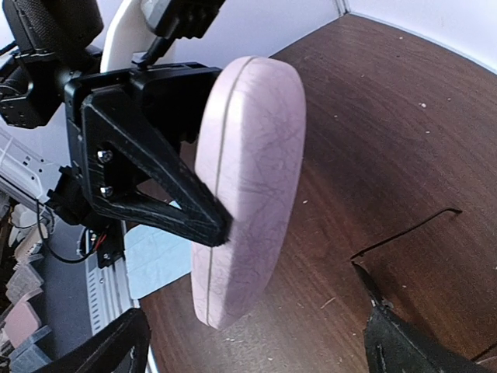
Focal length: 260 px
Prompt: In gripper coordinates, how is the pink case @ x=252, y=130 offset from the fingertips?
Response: left: 0.2 centimeters; up: 6.8 centimeters; forward: 2.9 centimeters

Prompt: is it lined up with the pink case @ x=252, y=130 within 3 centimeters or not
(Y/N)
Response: N

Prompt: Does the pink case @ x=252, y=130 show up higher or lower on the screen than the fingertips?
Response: higher

